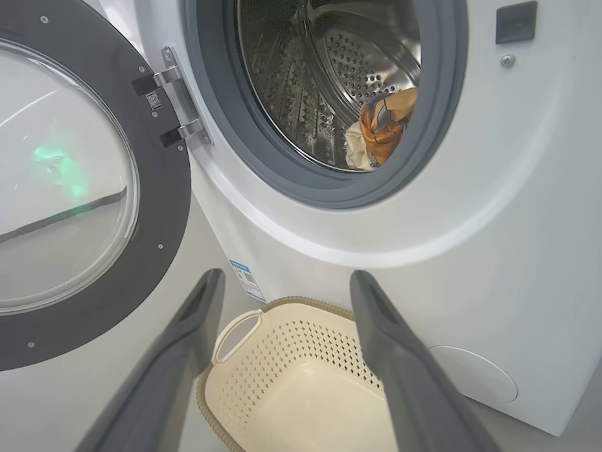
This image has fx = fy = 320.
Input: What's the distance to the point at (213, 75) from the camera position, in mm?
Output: Roughly 423mm.
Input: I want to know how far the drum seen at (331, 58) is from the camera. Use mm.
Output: Roughly 695mm.
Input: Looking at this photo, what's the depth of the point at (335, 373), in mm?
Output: Roughly 534mm.
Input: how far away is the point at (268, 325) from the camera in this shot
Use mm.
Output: Roughly 520mm.
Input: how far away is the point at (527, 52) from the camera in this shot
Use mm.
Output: Roughly 217mm.
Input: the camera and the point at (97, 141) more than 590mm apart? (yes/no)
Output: No.
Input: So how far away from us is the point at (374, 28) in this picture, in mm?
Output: Roughly 607mm.
